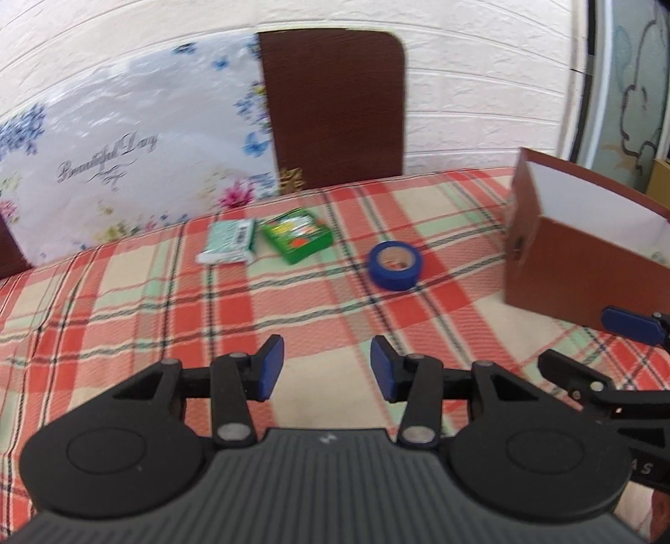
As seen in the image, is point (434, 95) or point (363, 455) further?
point (434, 95)

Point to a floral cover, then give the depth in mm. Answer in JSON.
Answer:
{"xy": [126, 147], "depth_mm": 317}

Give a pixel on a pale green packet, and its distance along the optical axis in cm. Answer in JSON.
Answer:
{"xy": [228, 243], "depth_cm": 30.8}

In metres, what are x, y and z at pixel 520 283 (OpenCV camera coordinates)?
(0.171, 0.013, 0.238)

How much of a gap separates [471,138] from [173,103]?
1.578 feet

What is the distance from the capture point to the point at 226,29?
28.5 centimetres

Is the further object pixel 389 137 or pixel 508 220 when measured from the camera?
pixel 389 137

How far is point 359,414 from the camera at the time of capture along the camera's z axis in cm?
19.8

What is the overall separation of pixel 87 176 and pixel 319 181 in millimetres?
333

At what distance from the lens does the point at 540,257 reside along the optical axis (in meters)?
0.21

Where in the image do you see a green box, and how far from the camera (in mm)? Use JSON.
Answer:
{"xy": [295, 234], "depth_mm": 321}

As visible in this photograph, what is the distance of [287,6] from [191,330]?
39.0 centimetres

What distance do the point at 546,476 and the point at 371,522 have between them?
0.04 metres

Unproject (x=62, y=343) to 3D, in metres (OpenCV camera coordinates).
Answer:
(-0.279, 0.078, 0.235)

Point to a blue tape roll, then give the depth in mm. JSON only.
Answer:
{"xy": [396, 266], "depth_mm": 288}

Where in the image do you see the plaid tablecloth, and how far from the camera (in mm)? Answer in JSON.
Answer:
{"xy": [126, 301], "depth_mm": 278}

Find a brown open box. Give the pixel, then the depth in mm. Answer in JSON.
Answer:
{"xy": [586, 260], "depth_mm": 188}

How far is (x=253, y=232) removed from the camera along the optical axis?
0.33 metres

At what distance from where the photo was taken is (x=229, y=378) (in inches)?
3.31

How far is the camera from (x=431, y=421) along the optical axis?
6.3 centimetres

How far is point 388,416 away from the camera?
19.5 cm

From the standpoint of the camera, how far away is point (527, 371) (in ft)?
0.67

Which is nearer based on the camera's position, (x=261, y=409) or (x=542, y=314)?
(x=261, y=409)
